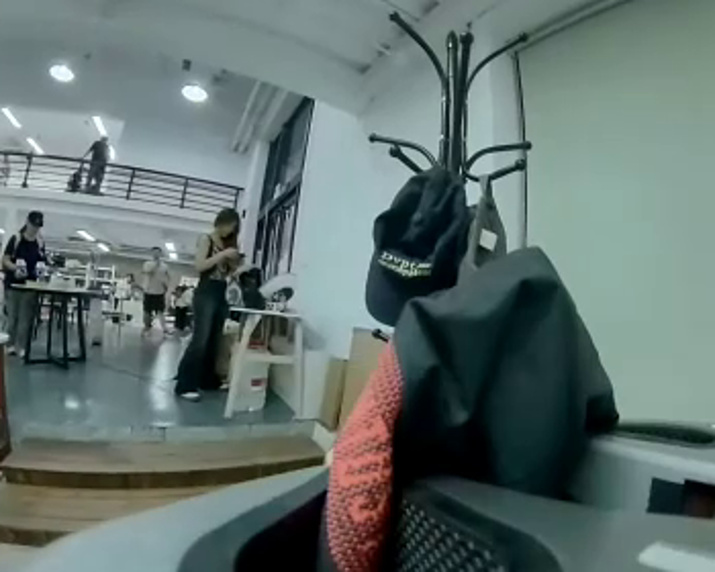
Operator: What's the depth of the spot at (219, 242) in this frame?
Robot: About 2.478 meters
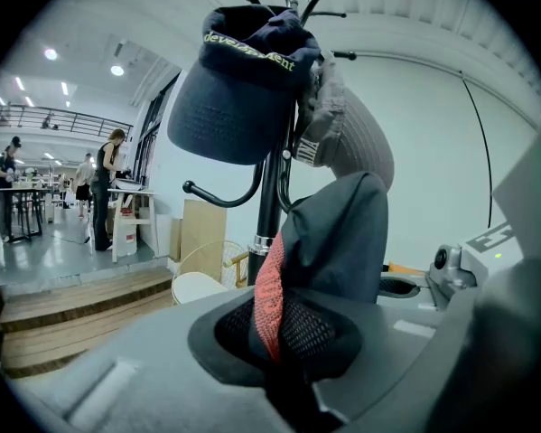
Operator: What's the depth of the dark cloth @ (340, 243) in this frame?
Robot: About 0.094 meters
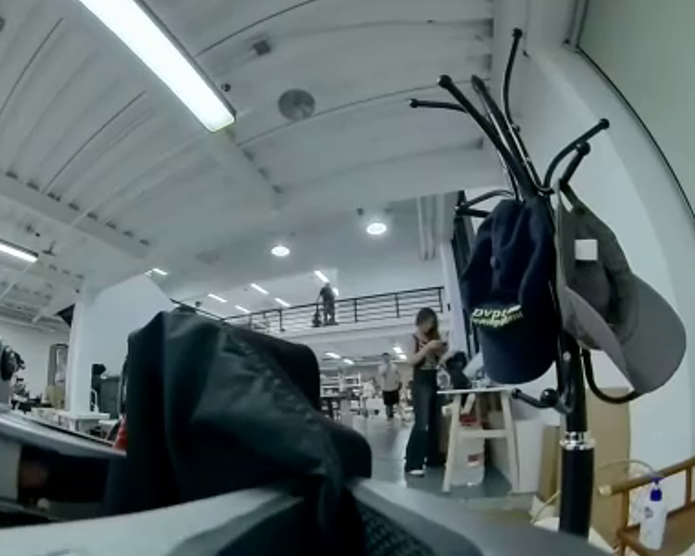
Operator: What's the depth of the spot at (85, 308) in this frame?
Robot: About 2.973 meters
